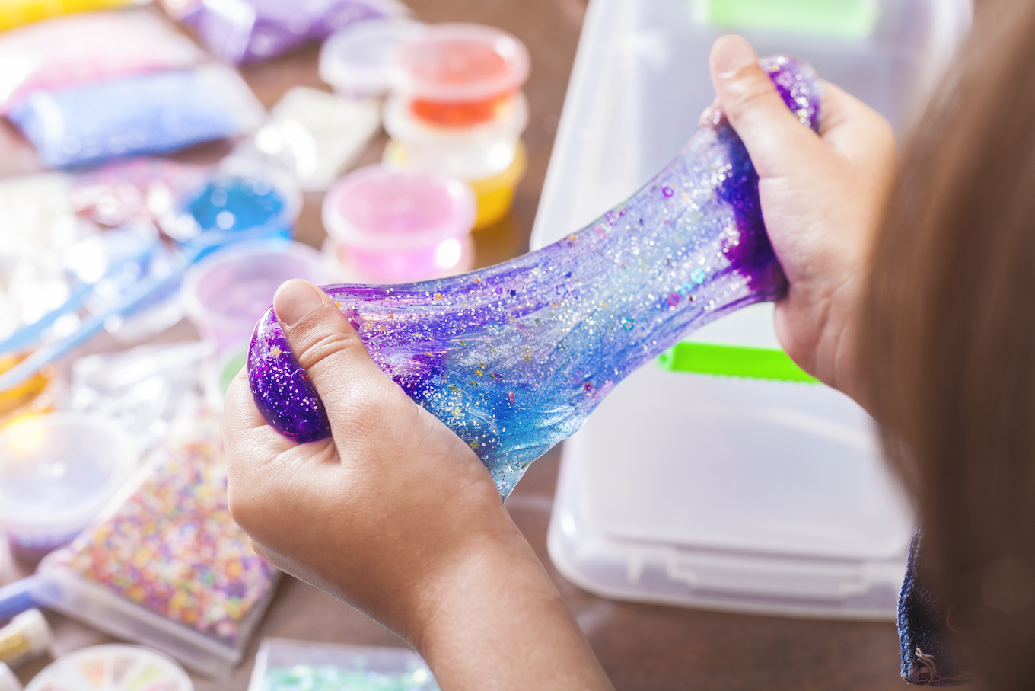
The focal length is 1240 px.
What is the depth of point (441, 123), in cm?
61.5
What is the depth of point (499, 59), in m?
0.634
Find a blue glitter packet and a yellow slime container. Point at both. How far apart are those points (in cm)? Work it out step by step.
Blue glitter packet: pixel (138, 115), depth ≈ 65.3 cm
Yellow slime container: pixel (482, 187), depth ≈ 60.8 cm
Gap in the image plane ≈ 18.8 cm
Depth gap = 65.3 - 60.8 = 4.5 cm
Distance = sqrt(gap in the image plane^2 + depth gap^2) = sqrt(18.8^2 + 4.5^2) = 19.3 cm
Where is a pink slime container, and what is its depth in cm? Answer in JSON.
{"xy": [399, 223], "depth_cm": 58.1}
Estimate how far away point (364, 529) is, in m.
0.339
